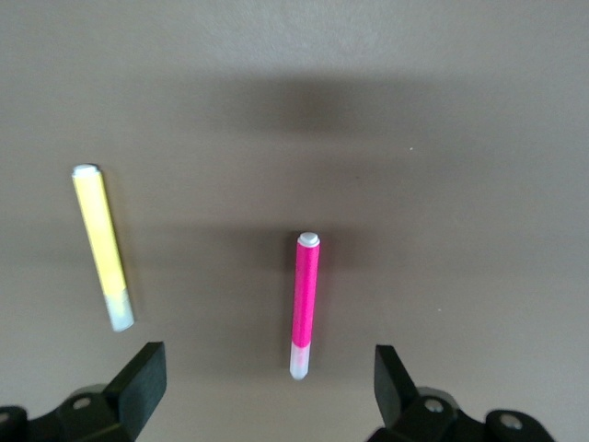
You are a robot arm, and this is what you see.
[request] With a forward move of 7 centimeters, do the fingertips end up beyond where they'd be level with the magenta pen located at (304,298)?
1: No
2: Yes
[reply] 1
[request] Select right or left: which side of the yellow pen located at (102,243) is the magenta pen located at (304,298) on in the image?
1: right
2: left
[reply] 1
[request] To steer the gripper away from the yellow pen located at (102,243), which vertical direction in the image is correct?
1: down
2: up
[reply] 1
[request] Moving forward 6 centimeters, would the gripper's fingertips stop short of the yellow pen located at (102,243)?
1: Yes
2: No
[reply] 1
